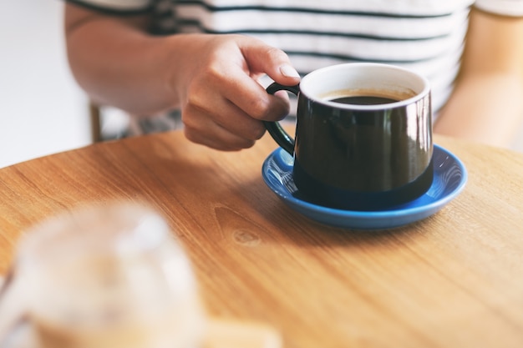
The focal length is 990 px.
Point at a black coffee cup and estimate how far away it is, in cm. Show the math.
Position in the image: (360, 136)
Opposite edges: (268, 91), (430, 158)
Span in the image = sqrt((430 - 268)**2 + (158 - 91)**2) = 175 px
True span ~ 12.1 cm
Distance = focal length * true span / span in the image = 990 * 12.1 / 175 = 68.5 cm
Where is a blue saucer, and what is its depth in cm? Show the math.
Position in the image: (368, 219)
Opposite edges: (265, 182), (457, 194)
Span in the image = sqrt((457 - 265)**2 + (194 - 182)**2) = 192 px
True span ~ 13.8 cm
Distance = focal length * true span / span in the image = 990 * 13.8 / 192 = 71.2 cm
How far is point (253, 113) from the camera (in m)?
0.732
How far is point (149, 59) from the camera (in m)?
0.903
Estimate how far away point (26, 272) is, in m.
0.527
